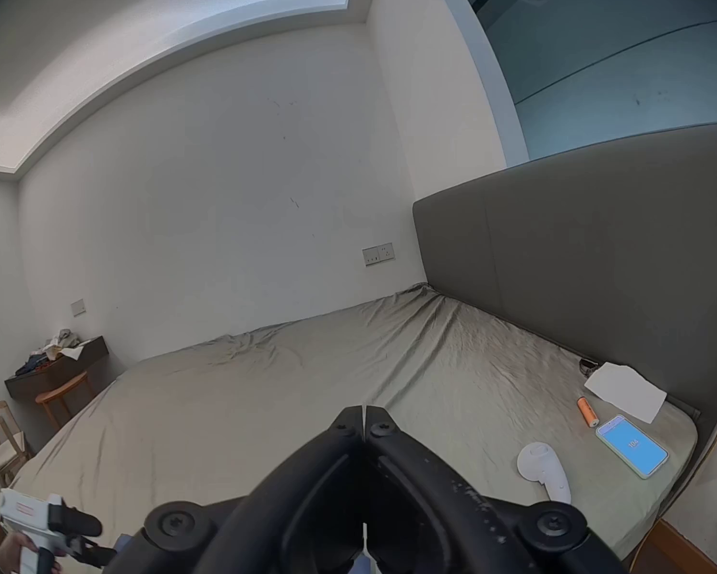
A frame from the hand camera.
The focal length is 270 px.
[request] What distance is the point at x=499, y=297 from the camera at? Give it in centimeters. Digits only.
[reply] 86.5
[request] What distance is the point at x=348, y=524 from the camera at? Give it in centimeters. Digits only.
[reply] 7.0
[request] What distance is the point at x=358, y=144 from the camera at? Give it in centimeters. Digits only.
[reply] 145.6
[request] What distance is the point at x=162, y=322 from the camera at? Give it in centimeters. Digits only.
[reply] 143.9
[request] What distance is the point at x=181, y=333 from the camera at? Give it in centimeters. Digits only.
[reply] 147.1
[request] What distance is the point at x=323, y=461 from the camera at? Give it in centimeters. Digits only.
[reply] 6.9
